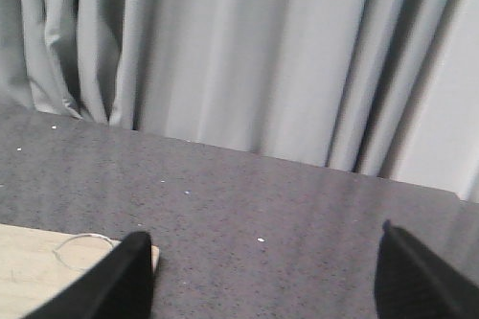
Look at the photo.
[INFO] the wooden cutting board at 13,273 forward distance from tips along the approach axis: 11.0 in
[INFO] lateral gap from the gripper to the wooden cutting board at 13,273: left: 9.5 in
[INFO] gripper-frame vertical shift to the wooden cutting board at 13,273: down: 8.3 in
